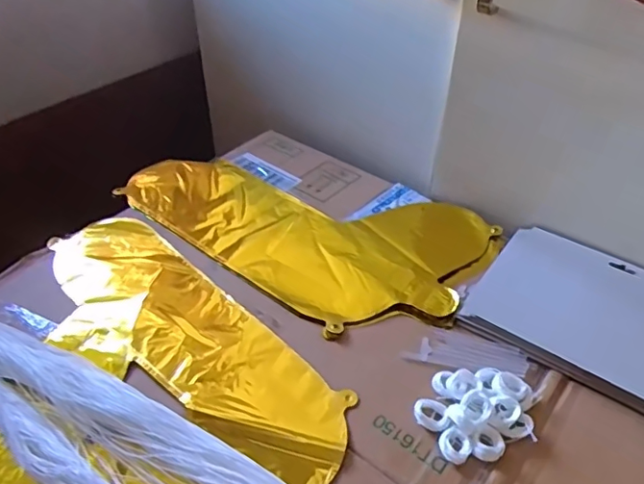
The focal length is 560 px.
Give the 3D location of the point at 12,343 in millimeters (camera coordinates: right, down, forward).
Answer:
(-280, 92, 499)

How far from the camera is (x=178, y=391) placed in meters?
0.465

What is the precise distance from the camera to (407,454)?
431 mm

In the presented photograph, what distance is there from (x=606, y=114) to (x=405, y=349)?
0.356m

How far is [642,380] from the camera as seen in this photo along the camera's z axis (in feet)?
1.576

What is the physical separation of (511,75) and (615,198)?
0.191 m

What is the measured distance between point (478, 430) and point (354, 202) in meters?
0.329

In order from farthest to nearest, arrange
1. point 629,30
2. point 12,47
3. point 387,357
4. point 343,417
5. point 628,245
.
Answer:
point 12,47 > point 628,245 > point 629,30 > point 387,357 > point 343,417

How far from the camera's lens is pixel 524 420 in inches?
17.27

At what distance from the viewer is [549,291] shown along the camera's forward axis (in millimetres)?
555

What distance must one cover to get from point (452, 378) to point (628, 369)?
0.524 feet

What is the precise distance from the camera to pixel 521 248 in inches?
23.83

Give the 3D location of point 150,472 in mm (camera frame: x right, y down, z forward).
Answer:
(-131, 176, 422)

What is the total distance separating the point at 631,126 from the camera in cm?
62.1

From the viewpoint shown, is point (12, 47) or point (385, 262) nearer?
point (385, 262)

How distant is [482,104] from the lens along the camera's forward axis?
2.019 feet

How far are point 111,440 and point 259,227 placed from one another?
0.284m

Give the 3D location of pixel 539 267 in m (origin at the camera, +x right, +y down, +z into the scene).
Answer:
(0.227, 0.027, 0.581)

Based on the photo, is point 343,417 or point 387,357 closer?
point 343,417

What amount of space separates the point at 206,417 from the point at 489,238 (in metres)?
0.365

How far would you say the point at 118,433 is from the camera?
0.434 meters

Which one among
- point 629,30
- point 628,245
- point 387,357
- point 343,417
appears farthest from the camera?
point 628,245
